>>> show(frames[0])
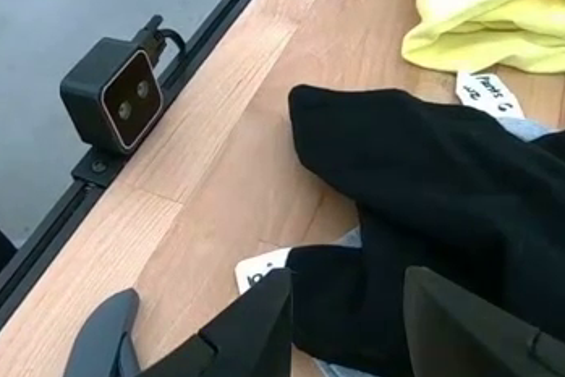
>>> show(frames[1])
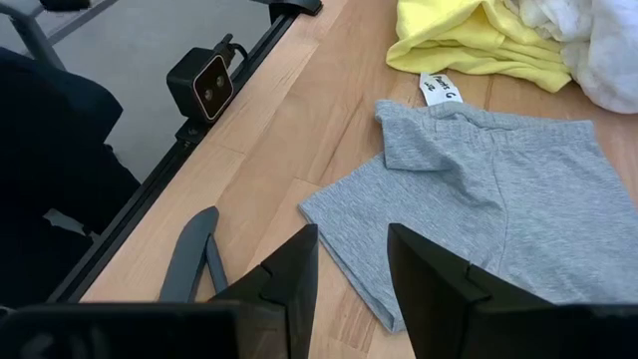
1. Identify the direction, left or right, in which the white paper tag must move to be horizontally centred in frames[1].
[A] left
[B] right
A
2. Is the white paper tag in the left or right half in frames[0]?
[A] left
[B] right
B
